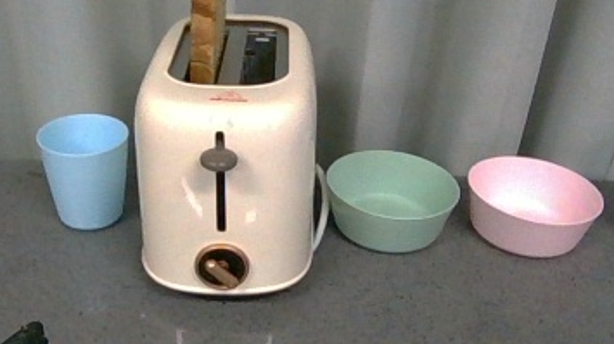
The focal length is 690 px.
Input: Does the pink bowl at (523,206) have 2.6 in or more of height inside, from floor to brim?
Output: no
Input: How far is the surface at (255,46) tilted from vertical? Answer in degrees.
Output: 87 degrees
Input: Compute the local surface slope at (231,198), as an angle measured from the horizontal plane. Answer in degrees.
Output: 89 degrees
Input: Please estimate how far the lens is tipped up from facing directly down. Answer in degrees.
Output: 62 degrees
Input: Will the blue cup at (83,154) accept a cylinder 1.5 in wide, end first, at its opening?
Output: yes
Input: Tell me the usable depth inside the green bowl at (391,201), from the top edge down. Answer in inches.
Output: 1.5 in
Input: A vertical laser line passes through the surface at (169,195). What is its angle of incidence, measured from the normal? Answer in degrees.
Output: 89 degrees
